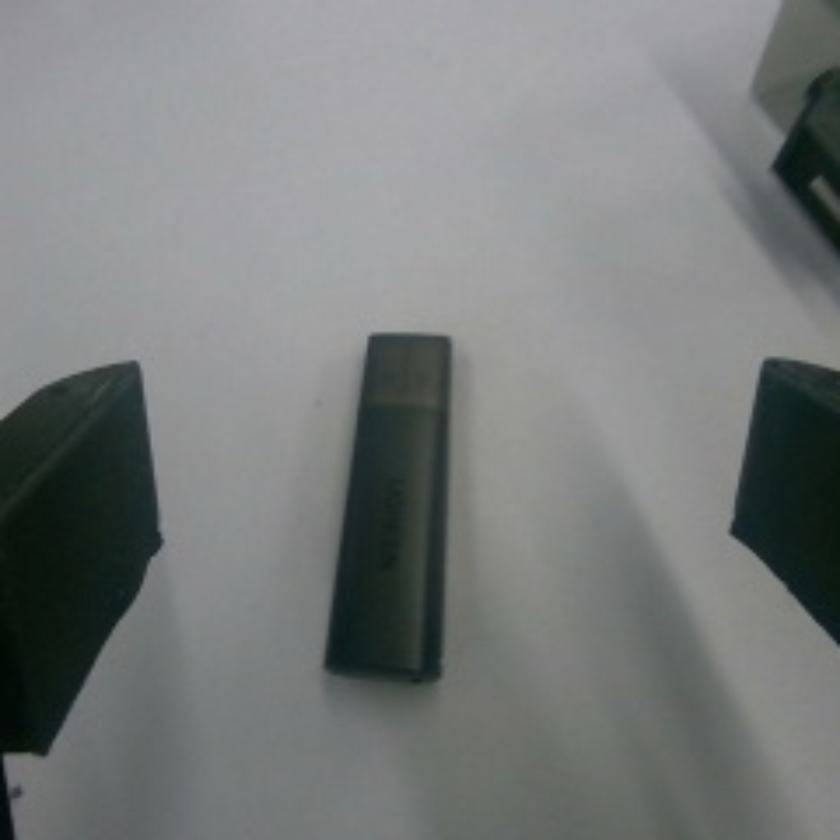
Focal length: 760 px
[INFO] estimated width of the black USB stick: 1.6cm.
[INFO] length of the black USB stick: 6.0cm.
